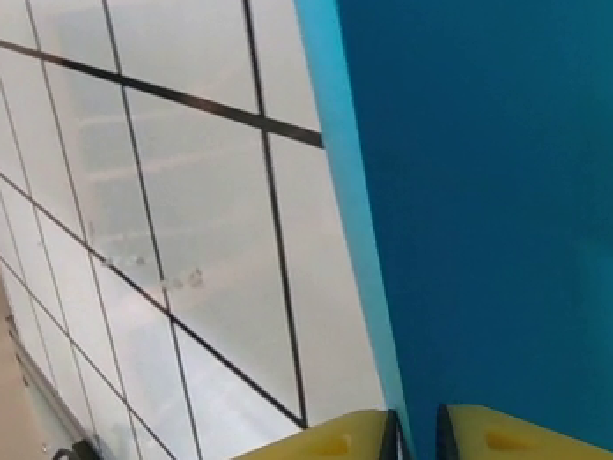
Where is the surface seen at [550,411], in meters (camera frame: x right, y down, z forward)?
(0.044, 0.033, 0.122)

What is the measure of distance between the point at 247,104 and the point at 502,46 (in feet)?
0.323

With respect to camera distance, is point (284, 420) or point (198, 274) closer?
point (284, 420)

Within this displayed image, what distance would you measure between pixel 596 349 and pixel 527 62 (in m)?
0.048

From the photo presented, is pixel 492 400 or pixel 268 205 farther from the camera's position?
pixel 268 205

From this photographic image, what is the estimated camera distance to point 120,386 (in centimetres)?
42.4

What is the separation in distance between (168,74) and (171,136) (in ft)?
0.074

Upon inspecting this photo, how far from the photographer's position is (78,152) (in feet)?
1.121

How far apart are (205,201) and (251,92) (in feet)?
0.193

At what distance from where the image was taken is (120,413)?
1.466ft

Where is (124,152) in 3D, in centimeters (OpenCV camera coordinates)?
(-7.1, -3.1, 28.7)

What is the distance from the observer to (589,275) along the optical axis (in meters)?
0.107

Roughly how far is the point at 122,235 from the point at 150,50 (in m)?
0.115

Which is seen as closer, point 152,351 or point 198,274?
point 198,274

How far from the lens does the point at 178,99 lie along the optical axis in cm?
22.7

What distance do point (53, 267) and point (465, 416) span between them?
1.398ft

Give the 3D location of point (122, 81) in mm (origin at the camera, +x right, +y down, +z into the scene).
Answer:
(-67, -55, 264)

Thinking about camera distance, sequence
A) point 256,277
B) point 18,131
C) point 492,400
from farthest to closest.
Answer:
point 18,131 → point 256,277 → point 492,400

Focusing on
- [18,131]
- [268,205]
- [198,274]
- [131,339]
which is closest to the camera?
[268,205]

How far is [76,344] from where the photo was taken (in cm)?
49.1

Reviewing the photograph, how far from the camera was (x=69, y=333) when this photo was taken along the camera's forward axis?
49.7 cm

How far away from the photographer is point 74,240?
404 mm

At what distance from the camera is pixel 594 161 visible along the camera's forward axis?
0.099 meters
